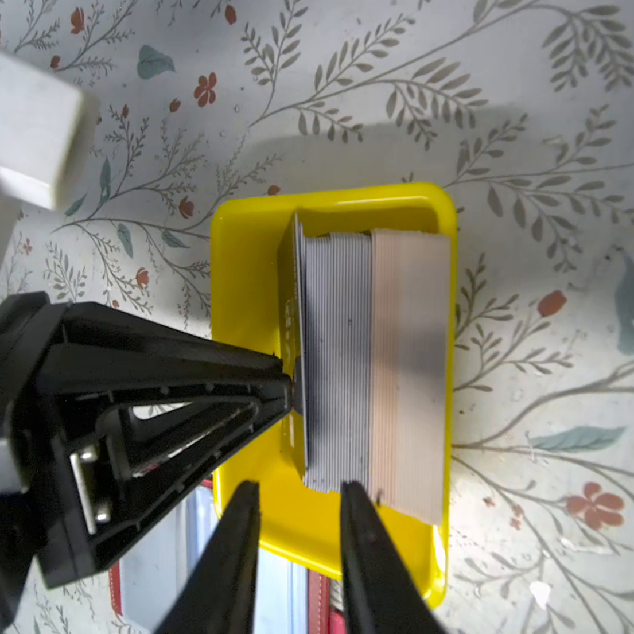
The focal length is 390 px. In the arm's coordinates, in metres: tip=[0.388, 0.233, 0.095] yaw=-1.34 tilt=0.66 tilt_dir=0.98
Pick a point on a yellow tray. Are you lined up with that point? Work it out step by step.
Yellow tray: at (299, 536)
Spot straight below the gripper: (359, 448)
Offset right in the image ≈ -0.031 m
Offset up in the image ≈ -0.045 m
Image right, in the arm's axes = (cos(yaw), sin(yaw)) = (cos(-1.34), sin(-1.34)) = (0.229, -0.973)
Image up, in the arm's axes = (-sin(yaw), cos(yaw)) = (0.973, 0.229)
Move = offset right × image right + offset up × image up = -0.031 × (0.229, -0.973) + (-0.045) × (0.973, 0.229) = (-0.051, 0.020) m
Goal = tip + move = (0.388, 0.233) + (-0.051, 0.020) = (0.337, 0.253) m
Length of the move = √((-0.051)² + 0.020²) = 0.055 m
Lined up (within 0.02 m)? 0.055 ≥ 0.02, so no
